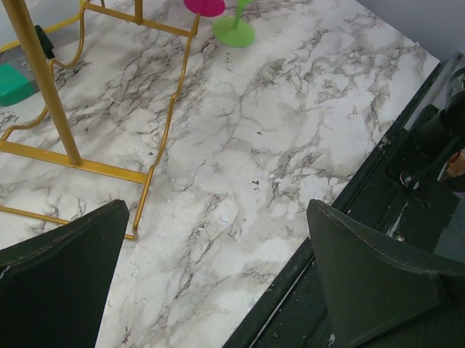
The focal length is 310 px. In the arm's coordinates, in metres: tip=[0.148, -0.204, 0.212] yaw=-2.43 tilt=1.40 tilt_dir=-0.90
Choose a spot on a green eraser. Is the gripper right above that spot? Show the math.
Green eraser: at (8, 83)
Where the gripper would land: (182, 279)
Error right in the image ≈ -0.227 m
Error up in the image ≈ 0.209 m
Image right, in the arm's axes = (cos(yaw), sin(yaw)) = (cos(-2.43), sin(-2.43)) = (-0.757, -0.653)
Image up, in the arm's axes = (-sin(yaw), cos(yaw)) = (0.653, -0.757)
Move = error right · image right + error up · image up = -0.227 · (-0.757, -0.653) + 0.209 · (0.653, -0.757) = (0.308, -0.010) m
Goal = tip + move = (0.148, -0.204) + (0.308, -0.010) = (0.456, -0.214) m
Distance to move = √(0.308² + (-0.010)²) = 0.308 m
Lined up (within 0.02 m)? 0.308 ≥ 0.02, so no
